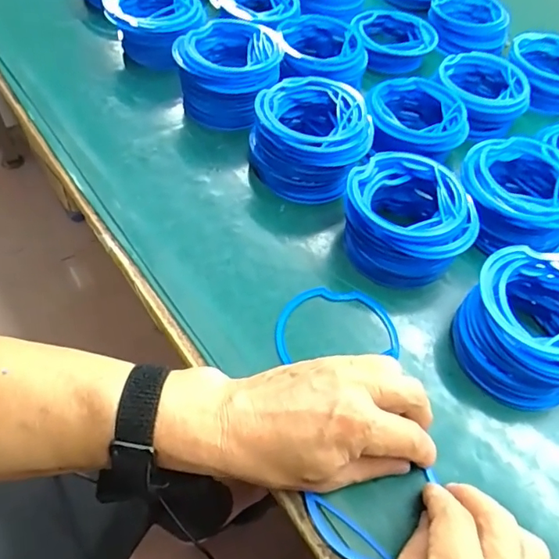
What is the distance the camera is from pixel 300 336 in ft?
1.306

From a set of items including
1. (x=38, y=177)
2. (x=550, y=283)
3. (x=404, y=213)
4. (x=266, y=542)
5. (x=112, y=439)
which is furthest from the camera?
(x=38, y=177)

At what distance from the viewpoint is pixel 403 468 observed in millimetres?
331

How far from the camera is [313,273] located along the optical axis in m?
0.432

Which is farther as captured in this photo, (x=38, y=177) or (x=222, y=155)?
(x=38, y=177)

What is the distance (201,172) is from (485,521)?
1.201 ft

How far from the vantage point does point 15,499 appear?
500 mm

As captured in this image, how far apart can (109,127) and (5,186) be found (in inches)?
46.06

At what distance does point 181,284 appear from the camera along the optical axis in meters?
0.415

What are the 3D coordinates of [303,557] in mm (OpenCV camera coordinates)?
(45, 519, 961)

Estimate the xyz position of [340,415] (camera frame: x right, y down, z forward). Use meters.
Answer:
(0.034, 0.077, 0.291)

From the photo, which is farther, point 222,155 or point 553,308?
point 222,155

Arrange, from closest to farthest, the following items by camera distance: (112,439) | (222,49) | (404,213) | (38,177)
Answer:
(112,439), (404,213), (222,49), (38,177)

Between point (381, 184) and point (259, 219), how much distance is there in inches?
4.38

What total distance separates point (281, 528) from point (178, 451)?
0.798 m

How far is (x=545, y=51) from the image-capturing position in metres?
0.635

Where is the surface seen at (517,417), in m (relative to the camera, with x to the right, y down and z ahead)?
(0.172, 0.100, 0.373)

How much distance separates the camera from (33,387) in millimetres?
290

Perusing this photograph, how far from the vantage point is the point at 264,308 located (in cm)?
41.0

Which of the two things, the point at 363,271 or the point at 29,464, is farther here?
the point at 363,271

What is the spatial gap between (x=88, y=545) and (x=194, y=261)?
0.972 ft

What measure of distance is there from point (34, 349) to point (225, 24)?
39.4cm

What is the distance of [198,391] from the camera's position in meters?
0.308
